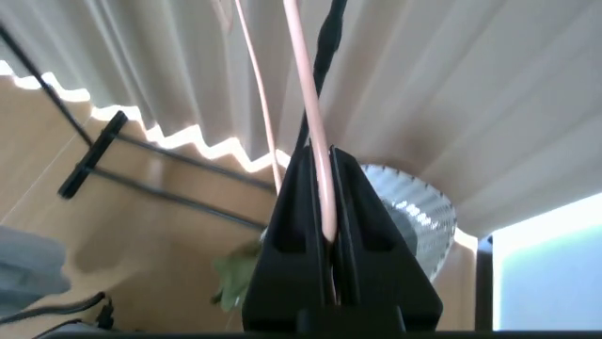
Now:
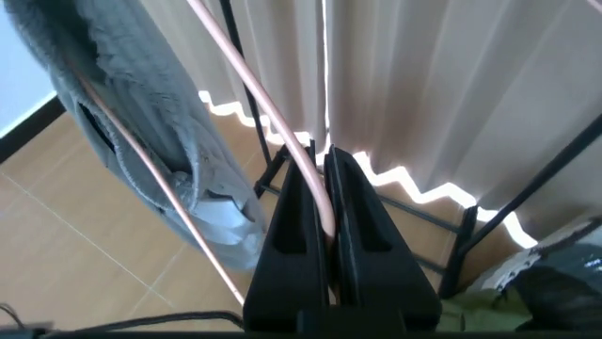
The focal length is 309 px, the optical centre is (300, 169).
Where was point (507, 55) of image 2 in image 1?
[277, 32]
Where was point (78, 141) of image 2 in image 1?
out of view
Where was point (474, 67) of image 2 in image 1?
[256, 43]
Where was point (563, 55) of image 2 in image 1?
[316, 35]
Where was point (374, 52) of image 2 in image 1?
[163, 23]
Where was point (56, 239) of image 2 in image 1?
out of view
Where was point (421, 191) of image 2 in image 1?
[251, 160]
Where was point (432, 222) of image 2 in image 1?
[261, 188]
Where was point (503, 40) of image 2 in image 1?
[269, 18]
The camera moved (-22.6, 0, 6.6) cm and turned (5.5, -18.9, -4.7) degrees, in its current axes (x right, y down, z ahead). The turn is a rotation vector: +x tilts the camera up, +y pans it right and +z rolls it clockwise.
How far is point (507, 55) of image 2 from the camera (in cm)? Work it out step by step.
In image 1: (277, 32)
Lens distortion: small
Without the rotation = (277, 32) rotated by (-5.5, 18.9, 4.7) degrees = (390, 65)
Disparity in x = 390 - 507 = -117 px
Pixels from centre = 390 - 300 = 90 px
Depth = (focal length × move right - pixels from centre × move ahead) / disparity = (309 × (-22.6) - 90 × 6.6) / (-117) = (-6983.4 - 594) / (-117) = -7577.4 / (-117) = 64.8 cm
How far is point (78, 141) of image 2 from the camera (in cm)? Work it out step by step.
In image 1: out of view, so can't triangulate
Depth by eye ≈ 143.7 cm
